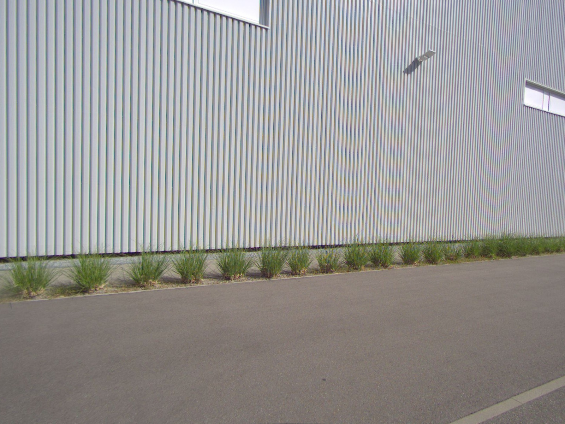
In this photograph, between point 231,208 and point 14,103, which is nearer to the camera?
point 14,103

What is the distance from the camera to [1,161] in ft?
21.7

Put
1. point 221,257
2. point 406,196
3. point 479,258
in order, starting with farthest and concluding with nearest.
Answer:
point 406,196
point 479,258
point 221,257

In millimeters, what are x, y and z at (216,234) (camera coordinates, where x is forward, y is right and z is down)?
(8575, -1612, 535)

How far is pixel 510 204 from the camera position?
1456cm

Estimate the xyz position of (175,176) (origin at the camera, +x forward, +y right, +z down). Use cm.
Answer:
(815, -248, -79)

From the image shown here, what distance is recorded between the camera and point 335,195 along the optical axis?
1017 cm

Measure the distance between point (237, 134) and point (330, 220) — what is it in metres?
3.57

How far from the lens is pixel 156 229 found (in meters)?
7.92

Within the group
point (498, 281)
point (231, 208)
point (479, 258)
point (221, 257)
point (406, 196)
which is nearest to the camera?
point (221, 257)

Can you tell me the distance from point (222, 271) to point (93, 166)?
11.9ft

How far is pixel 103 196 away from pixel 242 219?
124 inches

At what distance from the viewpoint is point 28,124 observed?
22.2 feet

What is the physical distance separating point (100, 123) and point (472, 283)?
8.06 metres

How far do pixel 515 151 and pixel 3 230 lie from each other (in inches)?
678

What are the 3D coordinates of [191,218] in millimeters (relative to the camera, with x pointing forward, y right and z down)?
(8276, -2140, 157)

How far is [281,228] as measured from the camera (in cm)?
937

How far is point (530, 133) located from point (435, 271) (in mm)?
11541

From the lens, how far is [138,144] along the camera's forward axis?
25.1ft

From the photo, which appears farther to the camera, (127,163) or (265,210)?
(265,210)

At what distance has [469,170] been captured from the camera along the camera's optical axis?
42.9 ft

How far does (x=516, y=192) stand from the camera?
14.8 m
